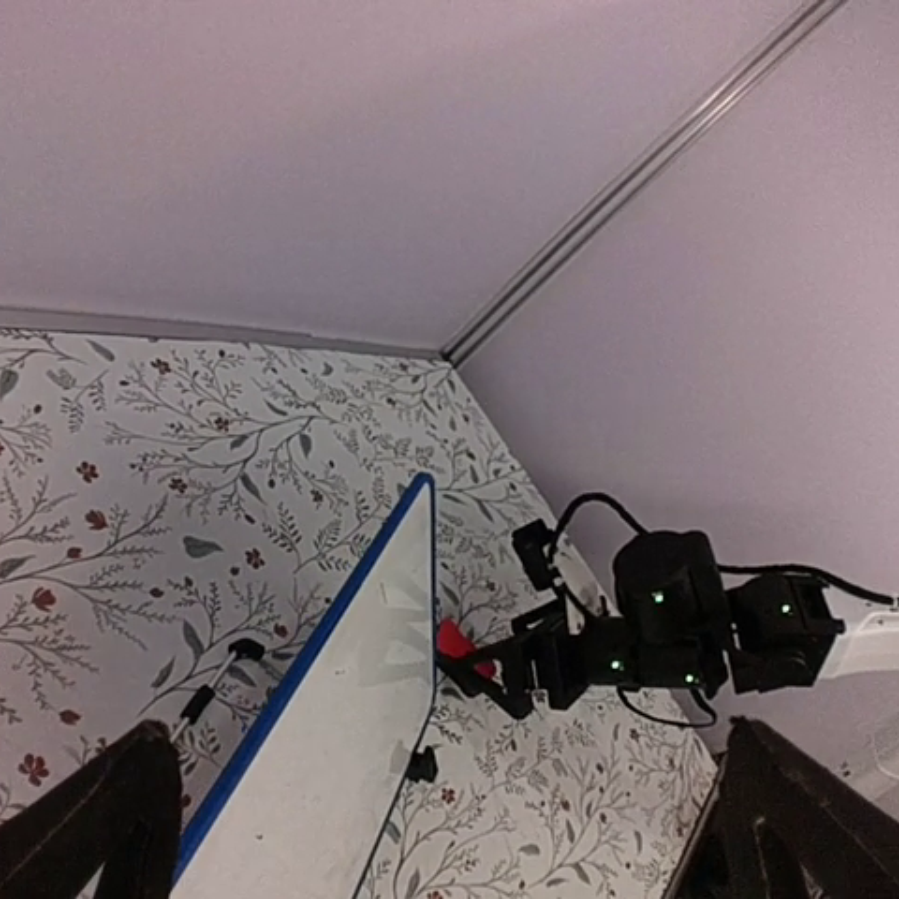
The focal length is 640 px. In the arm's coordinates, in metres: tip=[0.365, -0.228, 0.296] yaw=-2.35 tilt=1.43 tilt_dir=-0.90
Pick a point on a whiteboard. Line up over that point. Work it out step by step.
Whiteboard: at (291, 819)
Going straight down, the gripper lands at: (66, 896)
Error right in the picture ≈ 0.057 m
Error up in the picture ≈ 0.045 m
Picture right, in the arm's axes = (cos(yaw), sin(yaw)) = (cos(-2.35), sin(-2.35)) = (-0.703, -0.711)
Picture up, in the arm's axes = (-sin(yaw), cos(yaw)) = (0.711, -0.703)
Move = error right × picture right + error up × picture up = 0.057 × (-0.703, -0.711) + 0.045 × (0.711, -0.703) = (-0.008, -0.072) m
Target = tip + move = (0.365, -0.228) + (-0.008, -0.072) = (0.357, -0.300) m
Distance to move = √((-0.008)² + (-0.072)²) = 0.072 m
Already lined up (within 0.02 m)? 0.072 ≥ 0.02, so no
